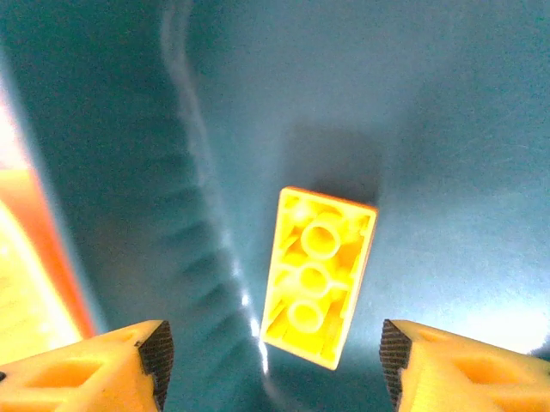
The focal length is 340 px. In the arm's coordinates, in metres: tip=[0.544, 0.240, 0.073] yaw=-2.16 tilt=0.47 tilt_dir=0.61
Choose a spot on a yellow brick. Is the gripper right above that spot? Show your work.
Yellow brick: pixel (320, 275)
Spot straight below the gripper: (315, 285)
Offset right in the image ≈ 0.001 m
Offset up in the image ≈ 0.003 m
Image right, in the arm's axes = (cos(yaw), sin(yaw)) = (cos(-2.16), sin(-2.16)) = (-0.556, -0.831)
Image up, in the arm's axes = (-sin(yaw), cos(yaw)) = (0.831, -0.556)
Move = offset right * image right + offset up * image up = 0.001 * (-0.556, -0.831) + 0.003 * (0.831, -0.556) = (0.002, -0.002) m
New position = tip + move = (0.544, 0.240) + (0.002, -0.002) = (0.546, 0.238) m
Distance to move = sqrt(0.002^2 + (-0.002)^2) = 0.003 m
Lined up (within 0.02 m)? 0.003 < 0.02, so yes
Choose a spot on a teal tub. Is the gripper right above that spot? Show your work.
Teal tub: pixel (482, 103)
Spot straight below the gripper: (315, 285)
Offset right in the image ≈ 0.045 m
Offset up in the image ≈ 0.062 m
Image right, in the arm's axes = (cos(yaw), sin(yaw)) = (cos(-2.16), sin(-2.16)) = (-0.556, -0.831)
Image up, in the arm's axes = (-sin(yaw), cos(yaw)) = (0.831, -0.556)
Move = offset right * image right + offset up * image up = 0.045 * (-0.556, -0.831) + 0.062 * (0.831, -0.556) = (0.027, -0.072) m
New position = tip + move = (0.544, 0.240) + (0.027, -0.072) = (0.571, 0.168) m
Distance to move = sqrt(0.027^2 + (-0.072)^2) = 0.077 m
Lined up (within 0.02 m)? 0.077 >= 0.02, so no
